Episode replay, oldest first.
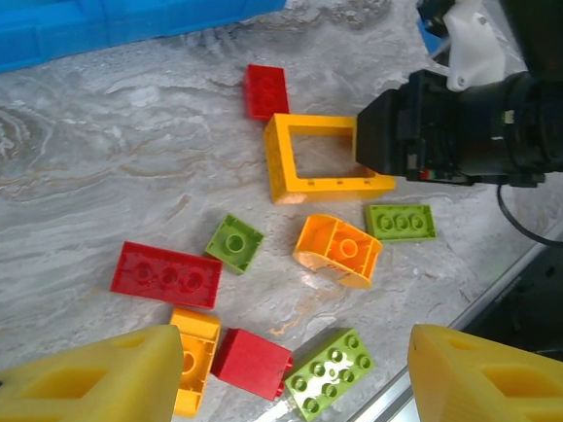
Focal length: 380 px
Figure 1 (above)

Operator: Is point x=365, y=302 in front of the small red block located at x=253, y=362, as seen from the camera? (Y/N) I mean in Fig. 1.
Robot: N
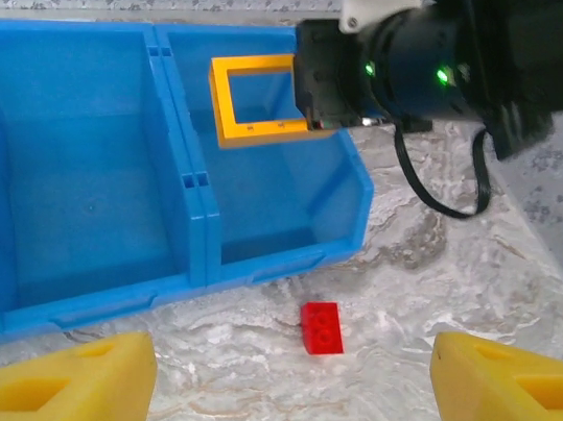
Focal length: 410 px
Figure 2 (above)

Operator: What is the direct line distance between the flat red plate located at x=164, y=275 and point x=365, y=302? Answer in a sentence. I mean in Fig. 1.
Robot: Taking depth into account, the flat red plate located at x=164, y=275 and point x=365, y=302 are 15.9 cm apart.
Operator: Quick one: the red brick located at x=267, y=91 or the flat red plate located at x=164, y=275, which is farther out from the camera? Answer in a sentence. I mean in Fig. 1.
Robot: Seen from the camera, of the flat red plate located at x=164, y=275 and the red brick located at x=267, y=91 the further one is the red brick.
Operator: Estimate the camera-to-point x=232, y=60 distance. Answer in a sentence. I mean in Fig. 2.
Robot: Relative to the camera, point x=232, y=60 sits at a depth of 30.6 cm.
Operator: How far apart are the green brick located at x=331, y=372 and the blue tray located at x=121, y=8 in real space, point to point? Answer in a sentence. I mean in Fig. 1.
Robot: Measured point to point, the green brick located at x=331, y=372 and the blue tray located at x=121, y=8 are 28.0 cm apart.
